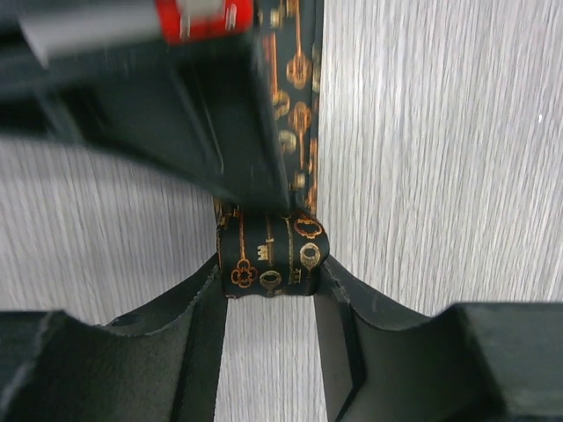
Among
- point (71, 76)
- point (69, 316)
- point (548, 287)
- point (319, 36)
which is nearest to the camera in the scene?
point (69, 316)

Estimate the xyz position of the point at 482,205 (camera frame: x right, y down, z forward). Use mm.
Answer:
(102, -4, 175)

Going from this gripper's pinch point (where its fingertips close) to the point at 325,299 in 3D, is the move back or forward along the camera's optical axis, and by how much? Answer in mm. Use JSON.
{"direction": "back", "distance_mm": 39}

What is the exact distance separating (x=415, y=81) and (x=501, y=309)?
0.14 meters

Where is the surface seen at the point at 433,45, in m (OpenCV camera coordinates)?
(0.067, -0.074, 0.151)

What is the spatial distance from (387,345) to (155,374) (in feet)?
0.12

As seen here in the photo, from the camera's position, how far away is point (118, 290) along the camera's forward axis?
171 millimetres

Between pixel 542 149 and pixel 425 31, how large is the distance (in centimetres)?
8.5

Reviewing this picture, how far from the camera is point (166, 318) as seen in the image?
0.246ft

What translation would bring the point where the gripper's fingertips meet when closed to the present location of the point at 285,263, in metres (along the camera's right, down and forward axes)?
(0.004, 0.000, -0.027)

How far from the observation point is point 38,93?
0.09 metres

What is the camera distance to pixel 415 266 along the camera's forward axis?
0.597ft

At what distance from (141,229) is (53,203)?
4.0cm

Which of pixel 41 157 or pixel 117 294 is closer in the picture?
pixel 41 157

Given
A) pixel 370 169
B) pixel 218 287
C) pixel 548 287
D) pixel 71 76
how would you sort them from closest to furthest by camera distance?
pixel 71 76 → pixel 218 287 → pixel 370 169 → pixel 548 287

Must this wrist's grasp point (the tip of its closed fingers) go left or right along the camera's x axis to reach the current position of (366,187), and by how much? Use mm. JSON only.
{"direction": "right", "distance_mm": 44}

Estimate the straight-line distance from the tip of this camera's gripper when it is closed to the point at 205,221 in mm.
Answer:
39

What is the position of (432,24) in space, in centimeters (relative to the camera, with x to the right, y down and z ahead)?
(6.5, -8.2, 14.9)

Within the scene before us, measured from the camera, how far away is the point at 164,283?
0.17m

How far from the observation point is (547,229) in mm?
183

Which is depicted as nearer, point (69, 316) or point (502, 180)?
point (69, 316)

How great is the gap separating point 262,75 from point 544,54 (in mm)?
146

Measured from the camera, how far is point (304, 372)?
19.5 cm

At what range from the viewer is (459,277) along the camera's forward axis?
0.19m

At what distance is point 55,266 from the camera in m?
0.16

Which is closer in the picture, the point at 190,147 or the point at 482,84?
the point at 190,147

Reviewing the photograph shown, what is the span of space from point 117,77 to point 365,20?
0.11 m
